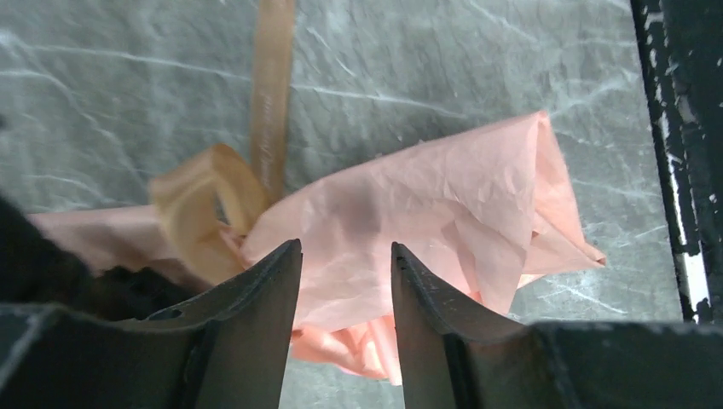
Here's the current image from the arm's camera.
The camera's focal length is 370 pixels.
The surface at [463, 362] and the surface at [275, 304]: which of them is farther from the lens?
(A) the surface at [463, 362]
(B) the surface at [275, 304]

(B)

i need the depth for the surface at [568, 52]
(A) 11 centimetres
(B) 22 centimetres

(B)

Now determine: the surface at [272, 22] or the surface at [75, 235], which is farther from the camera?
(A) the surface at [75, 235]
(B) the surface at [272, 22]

(B)

